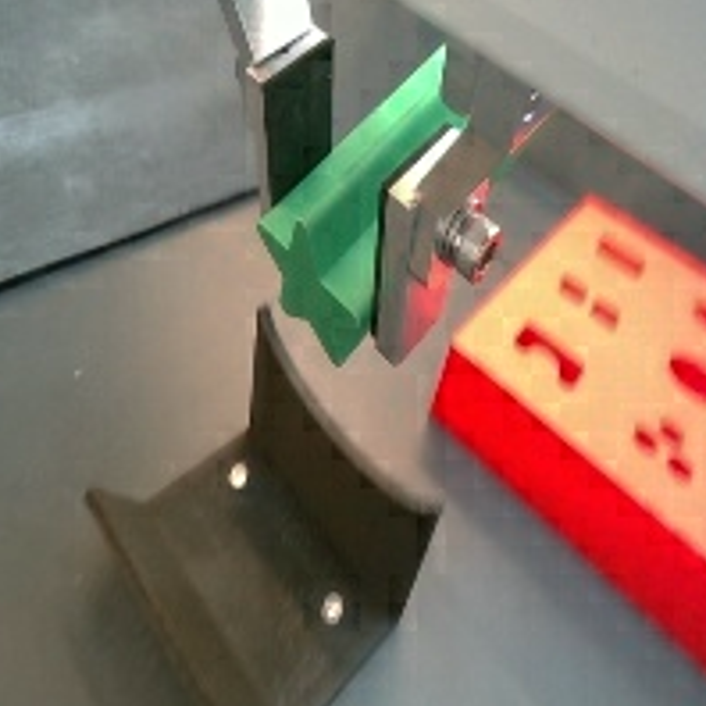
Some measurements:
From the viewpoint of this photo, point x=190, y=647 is 223 mm away.
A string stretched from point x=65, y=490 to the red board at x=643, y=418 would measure 330 mm.
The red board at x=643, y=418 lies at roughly 337 mm from the camera.
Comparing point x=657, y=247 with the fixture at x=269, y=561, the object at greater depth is point x=657, y=247.
